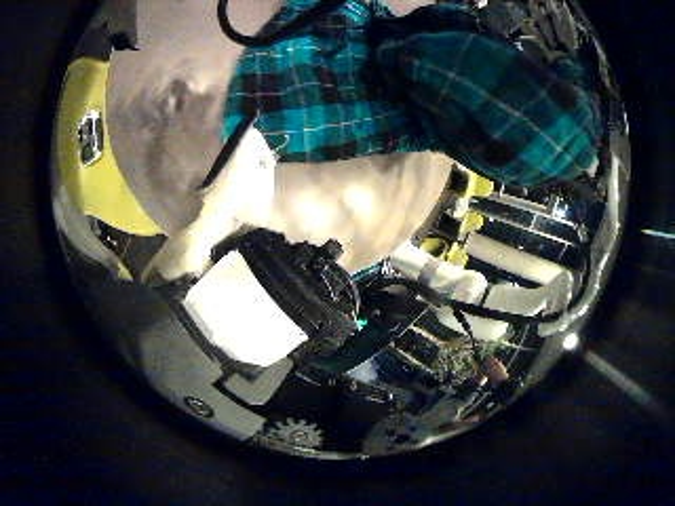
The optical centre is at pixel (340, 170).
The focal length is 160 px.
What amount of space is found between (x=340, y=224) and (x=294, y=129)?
17.2 centimetres

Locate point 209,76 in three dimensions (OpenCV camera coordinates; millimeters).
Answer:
(-132, -95, 116)

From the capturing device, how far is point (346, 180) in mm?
247

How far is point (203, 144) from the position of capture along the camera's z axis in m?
0.128

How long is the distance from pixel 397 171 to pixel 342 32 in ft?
0.870

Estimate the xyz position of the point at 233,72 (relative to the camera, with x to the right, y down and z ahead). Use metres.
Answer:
(-0.112, -0.102, 0.129)

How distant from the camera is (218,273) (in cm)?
15.6

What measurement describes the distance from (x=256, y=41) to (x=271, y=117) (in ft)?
0.294

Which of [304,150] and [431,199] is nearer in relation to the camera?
[304,150]

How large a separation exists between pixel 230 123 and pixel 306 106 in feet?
0.257

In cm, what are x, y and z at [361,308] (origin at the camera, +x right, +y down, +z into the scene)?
(5.7, 36.4, 33.2)

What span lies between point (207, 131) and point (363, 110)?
17.7 cm

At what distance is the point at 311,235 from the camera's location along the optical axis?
226 mm

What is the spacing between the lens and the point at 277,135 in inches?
5.74

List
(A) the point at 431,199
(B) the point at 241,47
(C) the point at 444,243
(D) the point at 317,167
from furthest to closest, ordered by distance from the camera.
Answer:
(C) the point at 444,243, (A) the point at 431,199, (D) the point at 317,167, (B) the point at 241,47

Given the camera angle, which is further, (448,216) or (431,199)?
(448,216)

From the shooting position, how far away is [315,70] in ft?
0.502

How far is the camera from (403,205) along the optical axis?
14.32 inches

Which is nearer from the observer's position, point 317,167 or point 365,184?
point 317,167

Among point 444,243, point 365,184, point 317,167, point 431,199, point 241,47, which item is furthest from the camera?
point 444,243

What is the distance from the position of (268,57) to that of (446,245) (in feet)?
10.320

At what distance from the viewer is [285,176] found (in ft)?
0.618

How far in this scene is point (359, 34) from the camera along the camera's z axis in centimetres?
16.8
